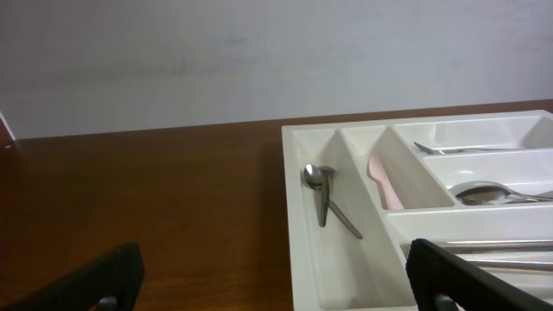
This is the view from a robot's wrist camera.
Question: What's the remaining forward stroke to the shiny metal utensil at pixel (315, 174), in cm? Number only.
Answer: 28.5

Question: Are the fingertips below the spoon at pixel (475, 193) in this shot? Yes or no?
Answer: Yes

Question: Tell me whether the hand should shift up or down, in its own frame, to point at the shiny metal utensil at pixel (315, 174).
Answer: down

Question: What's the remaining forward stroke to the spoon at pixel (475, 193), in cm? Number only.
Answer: 23.0

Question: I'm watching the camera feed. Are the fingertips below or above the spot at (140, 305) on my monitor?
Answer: Above

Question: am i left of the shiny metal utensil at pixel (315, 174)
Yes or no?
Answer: Yes

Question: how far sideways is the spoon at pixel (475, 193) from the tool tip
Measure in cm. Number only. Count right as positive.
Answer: 25.5

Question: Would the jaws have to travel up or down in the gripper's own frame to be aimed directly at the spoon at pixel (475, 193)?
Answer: down

